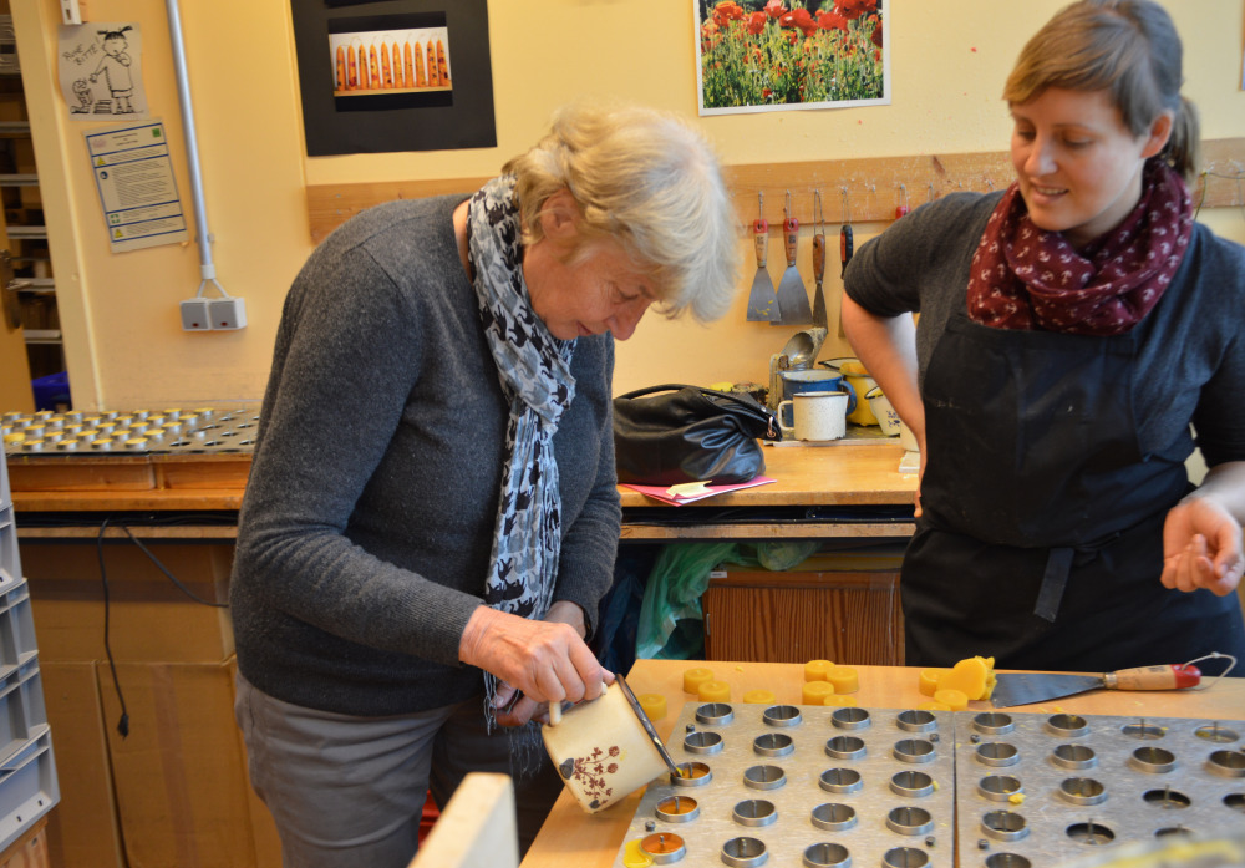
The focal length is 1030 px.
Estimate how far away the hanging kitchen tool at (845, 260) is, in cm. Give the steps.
Edges: (846, 187), (843, 338)
Actual size across the line of sight ≈ 40.0 cm
Apparent size = sqrt((846 - 843)^2 + (338 - 187)^2) = 151 px
Depth = focal length * actual size / apparent size = 1030 * 40.0 / 151 = 272.8 cm
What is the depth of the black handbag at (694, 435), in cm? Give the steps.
Edges: (613, 435), (778, 432)
Actual size across the line of sight ≈ 38.1 cm
Apparent size = sqrt((778 - 613)^2 + (435 - 432)^2) = 165 px
Depth = focal length * actual size / apparent size = 1030 * 38.1 / 165 = 237.8 cm
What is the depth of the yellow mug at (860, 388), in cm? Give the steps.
Edges: (855, 359), (866, 425)
Actual size across the line of sight ≈ 18.4 cm
Apparent size = sqrt((866 - 855)^2 + (425 - 359)^2) = 67 px
Depth = focal length * actual size / apparent size = 1030 * 18.4 / 67 = 282.9 cm
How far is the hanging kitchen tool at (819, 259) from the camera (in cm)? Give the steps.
Edges: (819, 190), (818, 326)
Actual size across the line of sight ≈ 36.8 cm
Apparent size = sqrt((819 - 818)^2 + (326 - 190)^2) = 136 px
Depth = focal length * actual size / apparent size = 1030 * 36.8 / 136 = 278.7 cm
